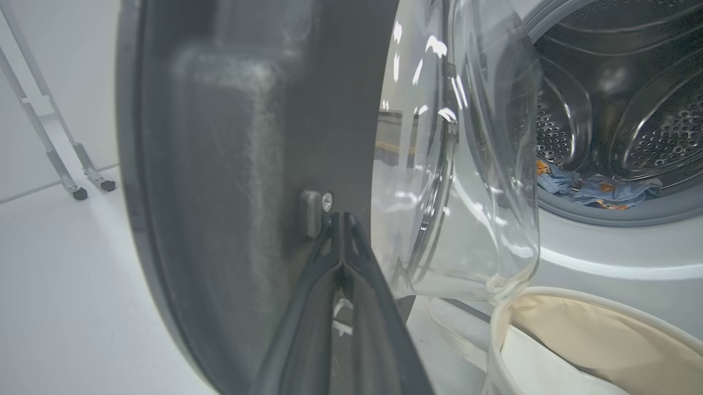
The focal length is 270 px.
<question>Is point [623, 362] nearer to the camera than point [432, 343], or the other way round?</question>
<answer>point [623, 362]</answer>
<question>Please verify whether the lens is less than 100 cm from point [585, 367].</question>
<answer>yes</answer>
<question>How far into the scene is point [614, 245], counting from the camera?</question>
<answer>39.5 cm</answer>
